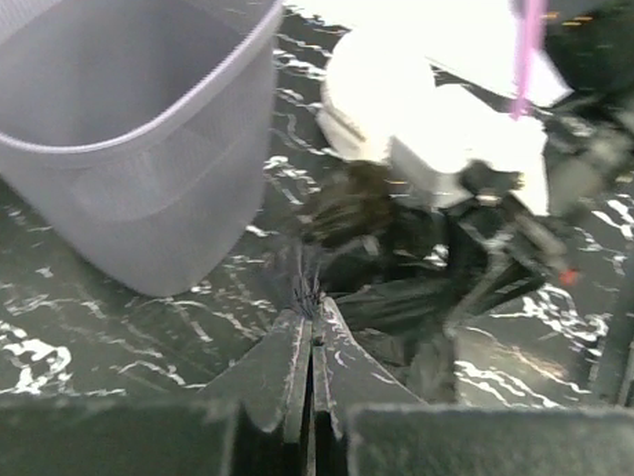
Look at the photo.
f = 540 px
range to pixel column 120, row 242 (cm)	43.6
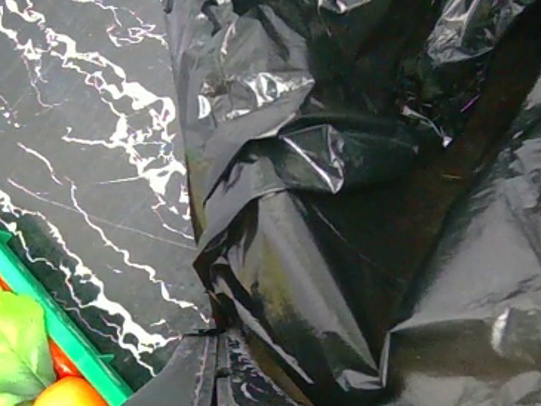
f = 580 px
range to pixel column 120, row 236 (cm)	42.1
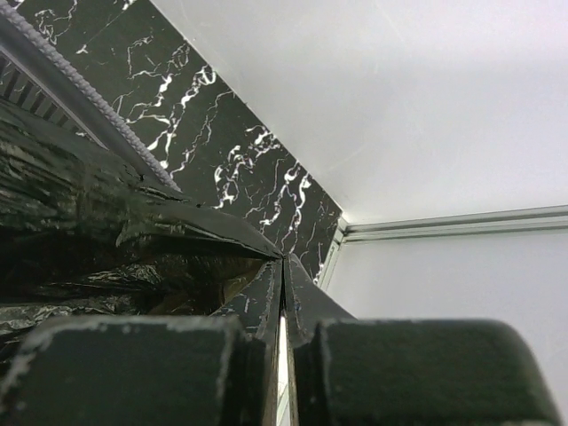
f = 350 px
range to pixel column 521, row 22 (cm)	34.1
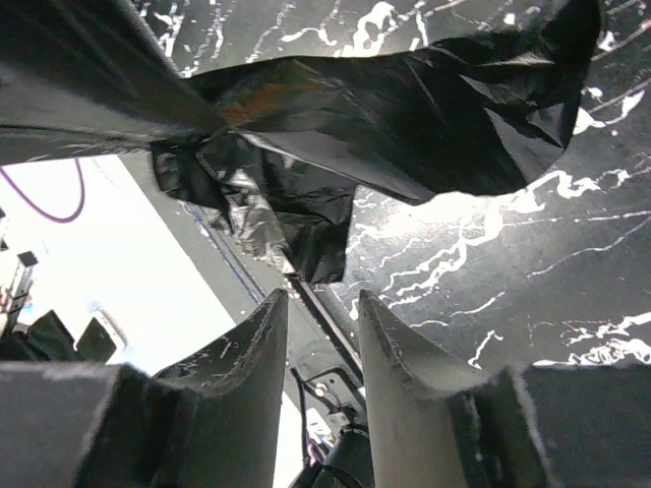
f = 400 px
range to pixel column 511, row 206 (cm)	29.8
